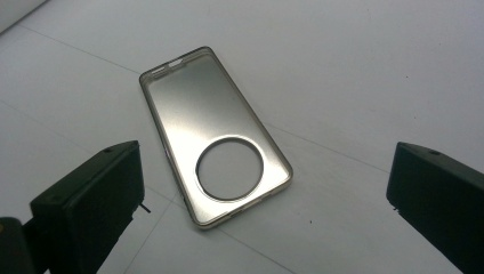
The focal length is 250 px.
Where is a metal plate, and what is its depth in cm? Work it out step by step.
Location: (203, 115)
Opposite edges: (168, 154), (252, 112)
Span in pixels = √((252 − 168)² + (154 − 112)²) = 94 px
Actual span ≈ 8.2 cm
Depth = focal length × actual span / span in pixels = 250 × 8.2 / 94 = 21.8 cm
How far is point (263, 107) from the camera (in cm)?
22.4
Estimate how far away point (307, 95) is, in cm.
22.5
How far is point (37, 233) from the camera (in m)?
0.06
